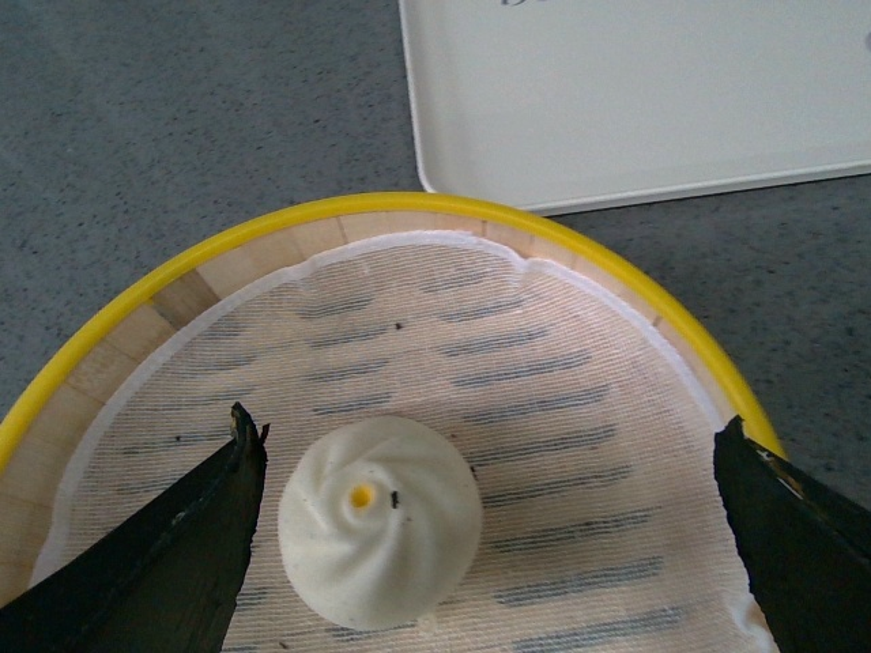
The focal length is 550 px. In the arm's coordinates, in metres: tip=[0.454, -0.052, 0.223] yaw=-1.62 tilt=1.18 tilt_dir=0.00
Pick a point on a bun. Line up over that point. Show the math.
Bun: at (380, 524)
Going straight down, the gripper lands at: (486, 543)
Gap right in the image: about -0.025 m
Gap up in the image: about -0.001 m
Image right, in the arm's axes = (cos(yaw), sin(yaw)) = (cos(-1.62), sin(-1.62)) = (-0.049, -0.999)
Image up, in the arm's axes = (-sin(yaw), cos(yaw)) = (0.999, -0.049)
Move = gap right * image right + gap up * image up = -0.025 * (-0.049, -0.999) + (-0.001) * (0.999, -0.049) = (0.000, 0.025) m
New position = tip + move = (0.454, -0.052) + (0.000, 0.025) = (0.454, -0.027) m
Length of the move = sqrt(0.000^2 + 0.025^2) = 0.025 m
Lined up to begin with (within 0.02 m)? 0.025 >= 0.02, so no
